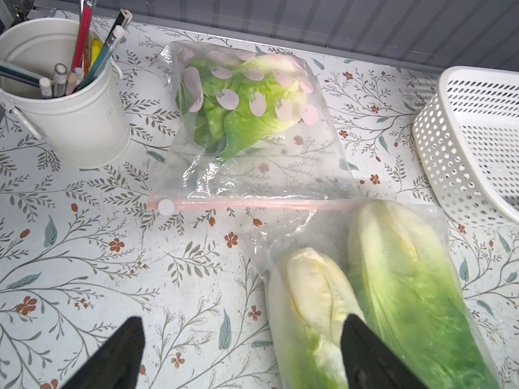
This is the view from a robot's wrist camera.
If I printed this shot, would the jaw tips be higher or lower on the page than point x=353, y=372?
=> higher
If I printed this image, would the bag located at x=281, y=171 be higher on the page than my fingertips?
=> yes
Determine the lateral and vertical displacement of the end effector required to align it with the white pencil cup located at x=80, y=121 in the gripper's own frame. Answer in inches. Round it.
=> left by 6, then up by 1
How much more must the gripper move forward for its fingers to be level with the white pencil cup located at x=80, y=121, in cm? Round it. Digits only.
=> 18
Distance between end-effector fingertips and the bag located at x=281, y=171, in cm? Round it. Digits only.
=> 28
